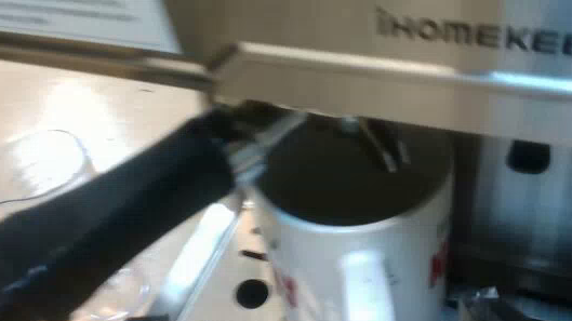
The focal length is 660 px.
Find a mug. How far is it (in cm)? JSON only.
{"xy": [357, 259], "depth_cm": 23.6}
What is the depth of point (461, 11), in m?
0.127
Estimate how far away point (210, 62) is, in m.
0.159
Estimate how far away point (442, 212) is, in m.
0.248
